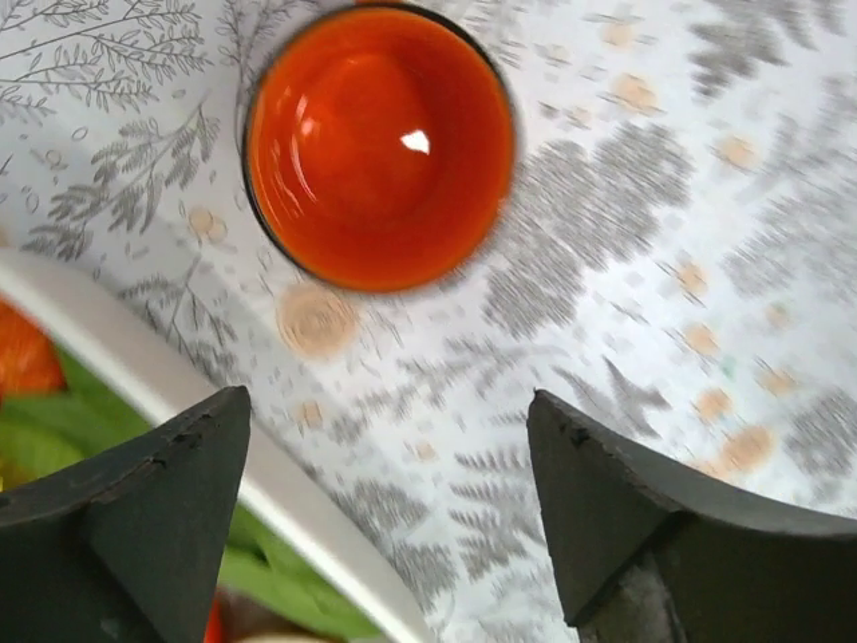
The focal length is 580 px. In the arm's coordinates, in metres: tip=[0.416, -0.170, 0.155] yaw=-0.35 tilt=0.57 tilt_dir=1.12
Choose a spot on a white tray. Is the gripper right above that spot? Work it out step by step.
White tray: pixel (85, 320)
Where the gripper would land: (371, 281)
Offset right in the picture ≈ -0.105 m
Offset up in the picture ≈ 0.003 m
Picture right, in the arm's axes = (cos(yaw), sin(yaw)) = (cos(-0.35), sin(-0.35)) = (0.939, -0.343)
Picture up, in the arm's axes = (-sin(yaw), cos(yaw)) = (0.343, 0.939)
Move = offset right * picture right + offset up * picture up = -0.105 * (0.939, -0.343) + 0.003 * (0.343, 0.939) = (-0.098, 0.039) m
New position = tip + move = (0.416, -0.170) + (-0.098, 0.039) = (0.318, -0.131) m
Distance to move = sqrt((-0.098)^2 + 0.039^2) = 0.105 m
Lined up (within 0.02 m)? 0.105 >= 0.02, so no
